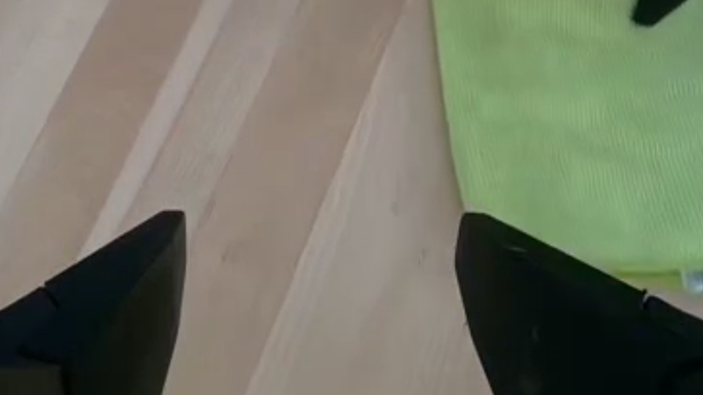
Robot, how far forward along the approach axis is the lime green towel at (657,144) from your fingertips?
6.3 in from the fingertips.

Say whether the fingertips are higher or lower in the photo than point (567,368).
The fingertips are higher in the photo.

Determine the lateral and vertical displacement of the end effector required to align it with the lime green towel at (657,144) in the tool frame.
Shift 6.3 in to the right and 1.6 in down.

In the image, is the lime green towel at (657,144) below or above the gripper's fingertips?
The lime green towel at (657,144) appears above the gripper's fingertips in the image.

